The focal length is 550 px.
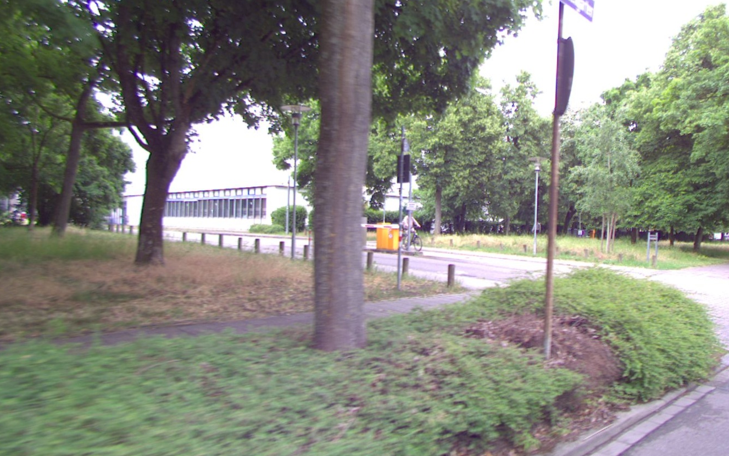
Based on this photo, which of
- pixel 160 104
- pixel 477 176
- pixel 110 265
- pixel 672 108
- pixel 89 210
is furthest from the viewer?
pixel 89 210

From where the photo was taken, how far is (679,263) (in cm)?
2111

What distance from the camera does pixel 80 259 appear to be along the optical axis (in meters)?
12.2

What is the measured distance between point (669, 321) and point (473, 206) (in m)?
41.4

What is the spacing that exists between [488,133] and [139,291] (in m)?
25.0

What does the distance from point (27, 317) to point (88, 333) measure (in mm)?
999

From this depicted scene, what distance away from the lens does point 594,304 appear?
524cm

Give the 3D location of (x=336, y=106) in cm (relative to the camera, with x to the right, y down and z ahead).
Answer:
(-19, -85, 402)

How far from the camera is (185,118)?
11686mm

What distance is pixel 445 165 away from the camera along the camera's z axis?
31.0 meters

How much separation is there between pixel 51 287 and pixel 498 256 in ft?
56.9

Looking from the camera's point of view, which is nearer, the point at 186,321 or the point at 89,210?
the point at 186,321

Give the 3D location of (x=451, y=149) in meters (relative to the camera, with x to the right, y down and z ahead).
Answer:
(5.02, -4.32, 30.76)

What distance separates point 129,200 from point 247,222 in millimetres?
33501

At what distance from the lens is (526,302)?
5.97m

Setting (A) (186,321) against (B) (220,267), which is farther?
(B) (220,267)

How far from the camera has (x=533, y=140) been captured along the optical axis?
3595 centimetres

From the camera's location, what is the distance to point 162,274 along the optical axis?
964 cm

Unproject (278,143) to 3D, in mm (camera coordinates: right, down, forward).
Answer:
(-5303, -5133, 35323)

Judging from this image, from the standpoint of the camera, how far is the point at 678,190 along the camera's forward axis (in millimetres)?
28853

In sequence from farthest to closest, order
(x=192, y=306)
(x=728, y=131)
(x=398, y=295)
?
(x=728, y=131) → (x=398, y=295) → (x=192, y=306)

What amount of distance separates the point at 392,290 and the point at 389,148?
22.2 meters

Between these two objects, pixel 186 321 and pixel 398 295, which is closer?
pixel 186 321
